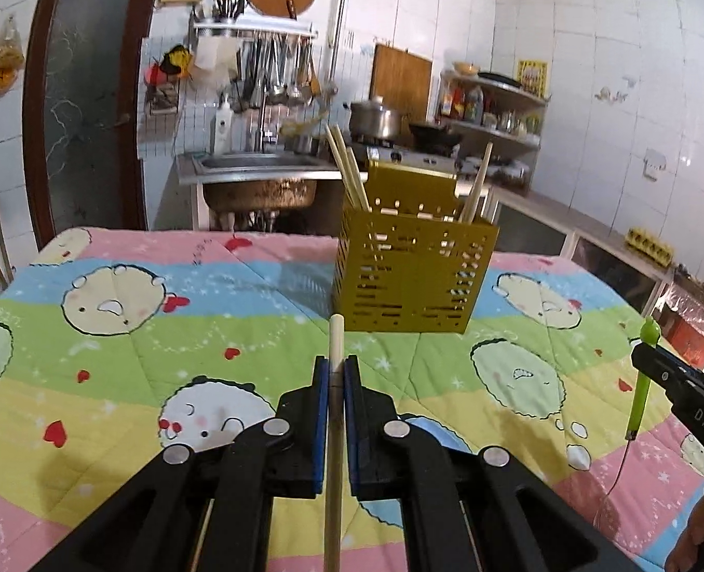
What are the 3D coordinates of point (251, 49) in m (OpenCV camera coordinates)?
(-0.444, -1.083, 1.118)

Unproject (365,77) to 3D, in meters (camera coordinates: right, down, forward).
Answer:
(0.091, -1.159, 1.517)

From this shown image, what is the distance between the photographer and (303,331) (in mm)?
312

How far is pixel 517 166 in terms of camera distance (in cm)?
180.6

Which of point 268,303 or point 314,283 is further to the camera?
point 314,283

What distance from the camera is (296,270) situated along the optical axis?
16.03 inches

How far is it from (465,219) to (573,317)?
249 mm

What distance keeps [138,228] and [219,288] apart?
1361mm

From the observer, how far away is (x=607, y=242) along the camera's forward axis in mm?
1124

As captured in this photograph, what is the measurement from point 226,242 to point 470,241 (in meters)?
0.34

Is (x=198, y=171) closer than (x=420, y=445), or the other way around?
(x=420, y=445)

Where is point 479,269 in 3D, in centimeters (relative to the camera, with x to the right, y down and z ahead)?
(13.4, -1.7, 31.8)

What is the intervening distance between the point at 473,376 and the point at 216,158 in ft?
4.19

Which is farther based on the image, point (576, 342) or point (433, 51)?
point (433, 51)

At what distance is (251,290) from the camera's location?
355mm

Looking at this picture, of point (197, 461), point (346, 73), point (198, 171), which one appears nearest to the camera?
point (197, 461)

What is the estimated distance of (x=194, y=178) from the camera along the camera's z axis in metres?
0.86

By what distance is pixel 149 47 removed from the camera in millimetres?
907

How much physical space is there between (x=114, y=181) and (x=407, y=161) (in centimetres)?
137.5

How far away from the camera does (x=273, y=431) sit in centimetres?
7.2

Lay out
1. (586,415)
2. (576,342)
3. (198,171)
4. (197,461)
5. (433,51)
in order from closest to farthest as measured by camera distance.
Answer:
(197,461), (586,415), (576,342), (198,171), (433,51)

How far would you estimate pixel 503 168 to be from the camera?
5.898 feet

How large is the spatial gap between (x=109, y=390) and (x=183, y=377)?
0.07 meters
